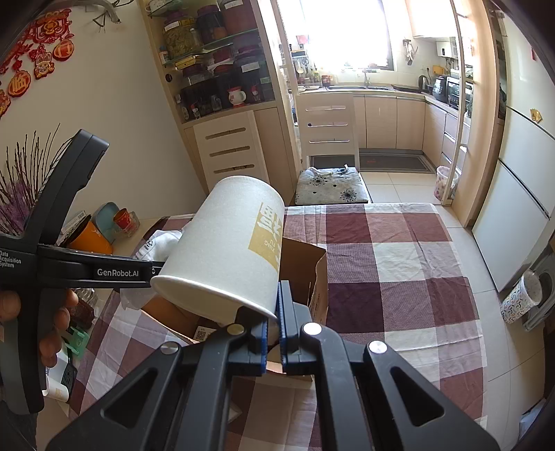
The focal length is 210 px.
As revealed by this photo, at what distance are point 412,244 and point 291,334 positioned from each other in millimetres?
451

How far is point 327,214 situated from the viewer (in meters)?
0.50

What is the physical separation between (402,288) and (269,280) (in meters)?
0.36

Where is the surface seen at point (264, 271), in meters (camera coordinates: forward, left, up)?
(0.101, 0.005, -0.019)

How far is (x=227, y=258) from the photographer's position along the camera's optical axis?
0.09 meters

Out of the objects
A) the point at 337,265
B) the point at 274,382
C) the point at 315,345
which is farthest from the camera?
the point at 337,265

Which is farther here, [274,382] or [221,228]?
[274,382]

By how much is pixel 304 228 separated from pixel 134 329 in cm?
45.4

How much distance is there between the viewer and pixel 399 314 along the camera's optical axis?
314 millimetres

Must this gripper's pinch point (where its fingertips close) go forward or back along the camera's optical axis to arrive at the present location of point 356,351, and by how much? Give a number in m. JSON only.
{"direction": "back", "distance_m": 0.063}

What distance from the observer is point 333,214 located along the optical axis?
494mm

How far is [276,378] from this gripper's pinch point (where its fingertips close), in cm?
24.4

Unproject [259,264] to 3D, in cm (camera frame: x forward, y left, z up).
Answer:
(10.1, 0.7, -1.5)

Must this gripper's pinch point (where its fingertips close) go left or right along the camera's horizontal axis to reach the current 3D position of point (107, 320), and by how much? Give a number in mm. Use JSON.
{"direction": "left", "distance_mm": 410}

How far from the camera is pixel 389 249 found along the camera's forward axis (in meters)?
0.41

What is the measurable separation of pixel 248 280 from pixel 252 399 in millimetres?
292

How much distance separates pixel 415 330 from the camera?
28.5cm

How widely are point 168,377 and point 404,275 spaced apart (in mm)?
432

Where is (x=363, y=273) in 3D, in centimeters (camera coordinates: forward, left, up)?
(38.3, -17.5, -8.0)

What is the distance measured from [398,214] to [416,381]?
1.686 ft

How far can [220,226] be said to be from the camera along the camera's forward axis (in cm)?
10.6

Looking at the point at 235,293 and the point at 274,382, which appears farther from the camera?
the point at 274,382

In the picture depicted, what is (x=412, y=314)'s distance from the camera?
12.09 inches

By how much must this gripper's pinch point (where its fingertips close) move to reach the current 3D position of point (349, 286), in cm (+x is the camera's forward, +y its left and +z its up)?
(24.1, -14.0, -6.4)

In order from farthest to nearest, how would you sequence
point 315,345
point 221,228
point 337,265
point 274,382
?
point 337,265 → point 274,382 → point 221,228 → point 315,345

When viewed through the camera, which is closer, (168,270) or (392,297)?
(168,270)

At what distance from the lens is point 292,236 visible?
0.47 meters
